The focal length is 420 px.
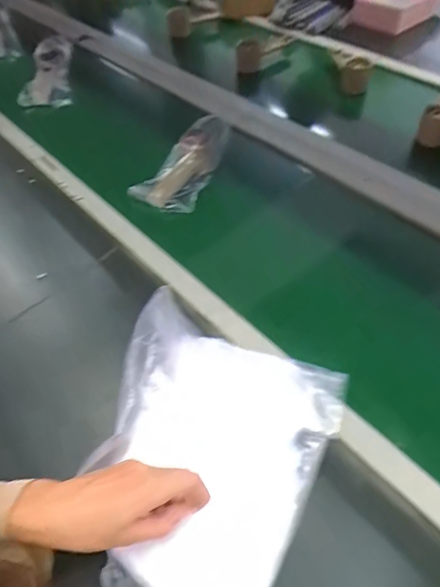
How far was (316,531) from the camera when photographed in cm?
44.7

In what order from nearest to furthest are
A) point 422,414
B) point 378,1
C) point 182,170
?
1. point 422,414
2. point 182,170
3. point 378,1

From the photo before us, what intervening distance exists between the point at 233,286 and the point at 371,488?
44.0 cm

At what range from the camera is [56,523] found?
1.089 ft

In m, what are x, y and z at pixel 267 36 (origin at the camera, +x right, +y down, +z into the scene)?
(0.108, -0.576, 0.938)

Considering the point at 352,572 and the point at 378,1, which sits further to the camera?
the point at 378,1

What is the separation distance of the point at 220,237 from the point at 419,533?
0.47 metres

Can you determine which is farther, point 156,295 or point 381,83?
point 381,83

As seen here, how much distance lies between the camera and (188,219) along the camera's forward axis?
672mm

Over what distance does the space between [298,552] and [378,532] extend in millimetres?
87

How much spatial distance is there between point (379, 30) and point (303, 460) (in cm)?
104.3

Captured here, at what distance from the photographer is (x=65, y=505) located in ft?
1.09

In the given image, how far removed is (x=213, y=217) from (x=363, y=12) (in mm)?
734

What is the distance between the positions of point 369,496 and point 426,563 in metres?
0.07

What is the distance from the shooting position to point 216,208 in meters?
0.68

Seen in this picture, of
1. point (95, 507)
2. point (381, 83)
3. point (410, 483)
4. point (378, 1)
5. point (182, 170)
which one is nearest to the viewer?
point (95, 507)

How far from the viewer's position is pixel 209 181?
711 millimetres

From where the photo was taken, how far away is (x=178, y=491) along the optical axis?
0.35m

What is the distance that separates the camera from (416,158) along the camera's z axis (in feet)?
2.55

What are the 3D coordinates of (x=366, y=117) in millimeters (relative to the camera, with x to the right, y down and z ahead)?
(309, -370, 883)

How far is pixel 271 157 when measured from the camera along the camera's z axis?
0.72 m

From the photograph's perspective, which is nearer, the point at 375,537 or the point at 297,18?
the point at 375,537

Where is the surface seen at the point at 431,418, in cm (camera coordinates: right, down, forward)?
(23.6, 14.0, 46.8)
